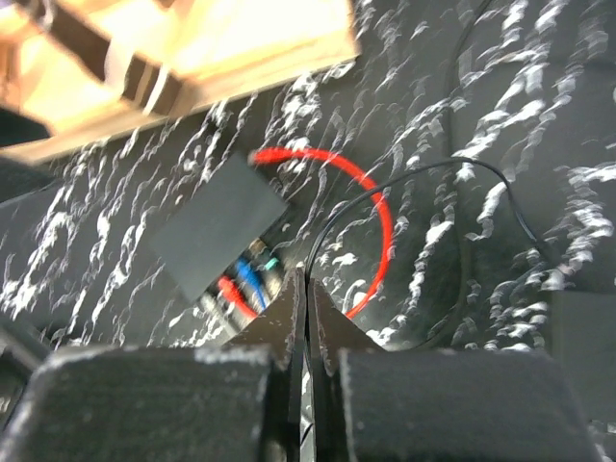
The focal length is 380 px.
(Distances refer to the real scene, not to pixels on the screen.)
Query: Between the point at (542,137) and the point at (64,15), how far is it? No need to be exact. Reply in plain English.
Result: Looks like 462 millimetres.
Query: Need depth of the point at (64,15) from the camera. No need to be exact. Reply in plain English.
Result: It's about 318 millimetres away.
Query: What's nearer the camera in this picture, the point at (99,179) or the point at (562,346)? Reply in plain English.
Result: Going with the point at (562,346).
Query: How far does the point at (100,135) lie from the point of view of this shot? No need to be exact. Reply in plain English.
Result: Approximately 532 millimetres.
